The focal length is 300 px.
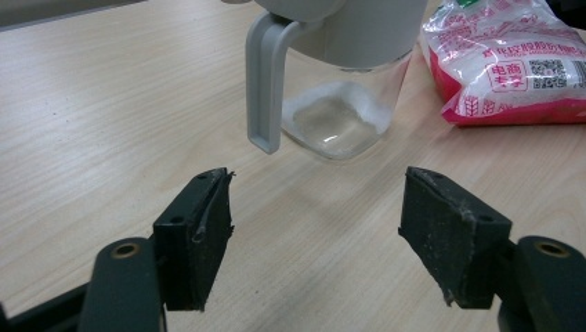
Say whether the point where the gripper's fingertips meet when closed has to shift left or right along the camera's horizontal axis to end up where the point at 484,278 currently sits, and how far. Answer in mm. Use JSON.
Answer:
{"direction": "right", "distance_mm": 35}

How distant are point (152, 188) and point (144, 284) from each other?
140 mm

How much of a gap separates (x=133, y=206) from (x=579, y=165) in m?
0.299

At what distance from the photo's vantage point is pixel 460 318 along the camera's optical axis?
0.133 meters

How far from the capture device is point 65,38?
0.343m

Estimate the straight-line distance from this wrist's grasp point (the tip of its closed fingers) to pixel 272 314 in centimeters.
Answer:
6.4

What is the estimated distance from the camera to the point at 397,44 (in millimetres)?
157

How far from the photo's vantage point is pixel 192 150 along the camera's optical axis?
211 millimetres

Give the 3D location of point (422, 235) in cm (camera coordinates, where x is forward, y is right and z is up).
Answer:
(8.8, 3.8, -2.0)

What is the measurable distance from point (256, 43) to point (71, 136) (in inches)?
6.54

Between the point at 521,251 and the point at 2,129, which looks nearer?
the point at 521,251

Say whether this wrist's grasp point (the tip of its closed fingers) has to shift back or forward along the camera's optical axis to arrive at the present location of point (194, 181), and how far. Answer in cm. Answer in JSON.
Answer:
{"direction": "back", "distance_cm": 2.5}

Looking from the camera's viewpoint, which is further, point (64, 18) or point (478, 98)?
point (64, 18)

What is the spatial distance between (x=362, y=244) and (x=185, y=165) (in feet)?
0.404

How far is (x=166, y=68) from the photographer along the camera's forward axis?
0.976 feet

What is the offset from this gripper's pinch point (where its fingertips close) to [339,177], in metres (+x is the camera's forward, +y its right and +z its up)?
(0.082, 0.020, 0.000)

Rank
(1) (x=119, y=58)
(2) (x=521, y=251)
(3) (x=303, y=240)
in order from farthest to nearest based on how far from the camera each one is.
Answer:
(1) (x=119, y=58) > (3) (x=303, y=240) > (2) (x=521, y=251)

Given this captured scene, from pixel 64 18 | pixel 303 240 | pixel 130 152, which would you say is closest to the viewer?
pixel 303 240

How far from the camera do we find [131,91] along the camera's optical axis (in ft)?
0.865

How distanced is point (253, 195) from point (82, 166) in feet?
0.382

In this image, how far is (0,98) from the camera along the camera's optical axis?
9.75 inches

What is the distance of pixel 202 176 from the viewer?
93mm

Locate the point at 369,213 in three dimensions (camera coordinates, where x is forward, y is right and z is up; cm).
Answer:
(17.5, 4.5, -2.7)

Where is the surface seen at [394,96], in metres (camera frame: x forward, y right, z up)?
(0.195, 0.066, 0.046)

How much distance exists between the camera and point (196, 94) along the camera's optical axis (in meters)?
0.264

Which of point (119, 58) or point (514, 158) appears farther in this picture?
point (119, 58)

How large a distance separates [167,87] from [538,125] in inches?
12.54
